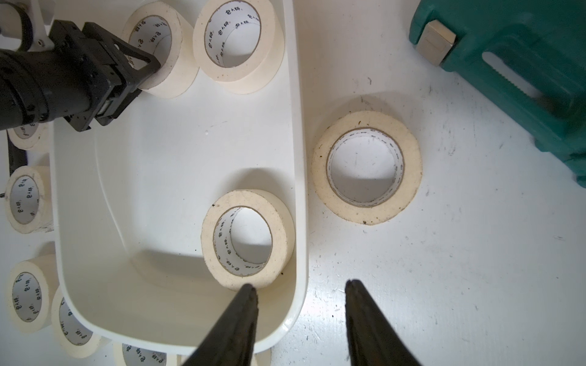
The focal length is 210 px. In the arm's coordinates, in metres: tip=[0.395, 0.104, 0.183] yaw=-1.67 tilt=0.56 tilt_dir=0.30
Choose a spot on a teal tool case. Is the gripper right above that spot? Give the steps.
Teal tool case: pixel (534, 32)
Where the gripper would land: (329, 229)
Offset right in the picture ≈ 0.178 m
Offset up in the picture ≈ 0.176 m
Picture right, in the arm's axes = (cos(yaw), sin(yaw)) = (cos(-1.67), sin(-1.67)) = (-0.099, -0.995)
Picture up, in the arm's axes = (-sin(yaw), cos(yaw)) = (0.995, -0.099)
Move = offset right × picture right + offset up × picture up = 0.178 × (-0.099, -0.995) + 0.176 × (0.995, -0.099) = (0.157, -0.195) m
New position = tip + move = (0.395, 0.104) + (0.157, -0.195) = (0.552, -0.091) m
Length of the move = √(0.157² + (-0.195)²) = 0.250 m
Lined up (within 0.02 m)? 0.250 ≥ 0.02, so no
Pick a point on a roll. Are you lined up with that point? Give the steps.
Roll: pixel (224, 16)
Where the gripper would land: (329, 229)
Offset right in the picture ≈ -0.138 m
Offset up in the picture ≈ 0.265 m
Picture right, in the arm's axes = (cos(yaw), sin(yaw)) = (cos(-1.67), sin(-1.67)) = (-0.099, -0.995)
Picture up, in the arm's axes = (-sin(yaw), cos(yaw)) = (0.995, -0.099)
Move = offset right × picture right + offset up × picture up = -0.138 × (-0.099, -0.995) + 0.265 × (0.995, -0.099) = (0.277, 0.111) m
New position = tip + move = (0.395, 0.104) + (0.277, 0.111) = (0.672, 0.215) m
Length of the move = √(0.277² + 0.111²) = 0.298 m
Lined up (within 0.02 m)? 0.298 ≥ 0.02, so no
